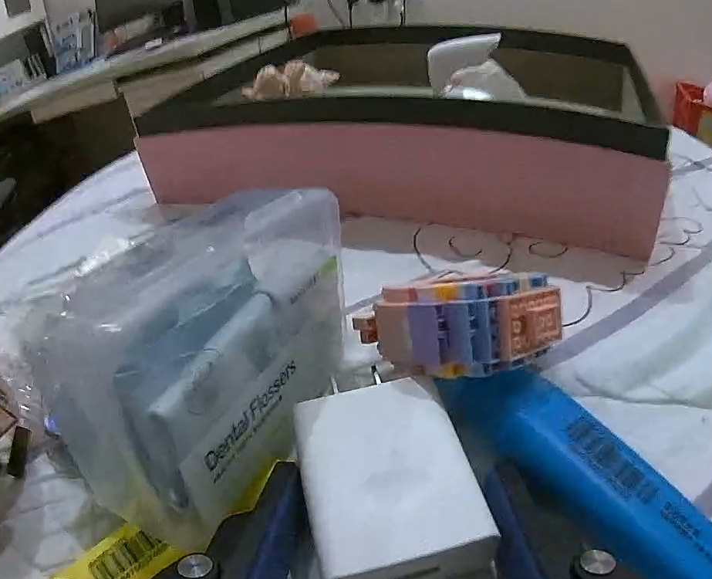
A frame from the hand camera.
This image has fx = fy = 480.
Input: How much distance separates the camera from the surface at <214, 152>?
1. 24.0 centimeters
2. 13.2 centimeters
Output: 1. 24.0 centimeters
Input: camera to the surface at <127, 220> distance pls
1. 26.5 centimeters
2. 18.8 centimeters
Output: 1. 26.5 centimeters
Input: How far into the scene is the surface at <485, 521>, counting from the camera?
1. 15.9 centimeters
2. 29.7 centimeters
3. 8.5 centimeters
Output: 3. 8.5 centimeters
